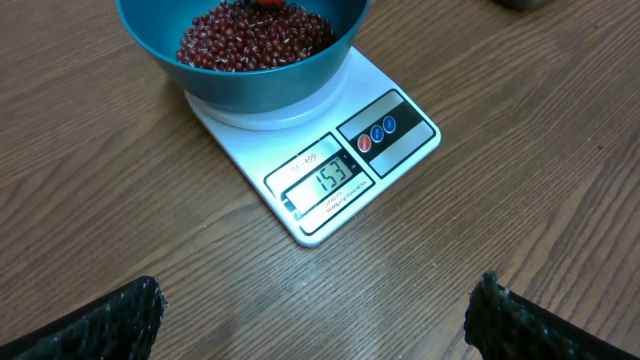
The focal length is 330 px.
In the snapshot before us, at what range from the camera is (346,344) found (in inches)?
8.55

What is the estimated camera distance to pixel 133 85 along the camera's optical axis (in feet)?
0.993

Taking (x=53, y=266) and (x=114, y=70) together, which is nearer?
(x=53, y=266)

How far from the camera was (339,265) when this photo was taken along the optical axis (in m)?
0.239

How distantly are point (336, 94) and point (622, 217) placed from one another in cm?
25.4

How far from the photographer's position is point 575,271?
0.243 meters

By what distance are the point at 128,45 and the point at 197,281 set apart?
0.251m

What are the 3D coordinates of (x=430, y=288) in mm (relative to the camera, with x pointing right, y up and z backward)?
(79, -78, -234)

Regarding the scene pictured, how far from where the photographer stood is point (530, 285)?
0.781 ft

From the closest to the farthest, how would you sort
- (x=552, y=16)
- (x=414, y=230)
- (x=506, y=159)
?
(x=414, y=230), (x=506, y=159), (x=552, y=16)

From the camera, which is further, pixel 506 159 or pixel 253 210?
pixel 506 159

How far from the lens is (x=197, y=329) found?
0.218 metres

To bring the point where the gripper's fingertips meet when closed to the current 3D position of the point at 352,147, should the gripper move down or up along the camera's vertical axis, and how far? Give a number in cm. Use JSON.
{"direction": "up", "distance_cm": 6.1}

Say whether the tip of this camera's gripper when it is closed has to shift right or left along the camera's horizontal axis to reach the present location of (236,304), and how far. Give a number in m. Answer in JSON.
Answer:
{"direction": "left", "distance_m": 0.058}

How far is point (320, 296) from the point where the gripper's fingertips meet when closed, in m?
0.142

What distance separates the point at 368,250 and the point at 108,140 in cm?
23.7

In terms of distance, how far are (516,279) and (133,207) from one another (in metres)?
0.297

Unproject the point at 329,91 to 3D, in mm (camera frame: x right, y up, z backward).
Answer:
(7, 71, -257)

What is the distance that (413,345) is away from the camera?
218mm

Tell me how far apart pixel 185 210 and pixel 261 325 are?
105 mm

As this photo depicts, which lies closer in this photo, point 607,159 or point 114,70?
point 607,159

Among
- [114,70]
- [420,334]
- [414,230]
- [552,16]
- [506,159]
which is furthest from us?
[552,16]

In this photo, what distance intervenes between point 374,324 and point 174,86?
0.269 m

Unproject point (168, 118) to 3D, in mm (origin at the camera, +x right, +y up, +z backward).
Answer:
(-136, 56, -288)

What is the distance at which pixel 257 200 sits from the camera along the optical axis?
0.846 ft

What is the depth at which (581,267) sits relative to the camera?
24.5 cm

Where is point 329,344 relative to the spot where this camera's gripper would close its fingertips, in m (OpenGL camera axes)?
(0.006, -0.076, -0.121)
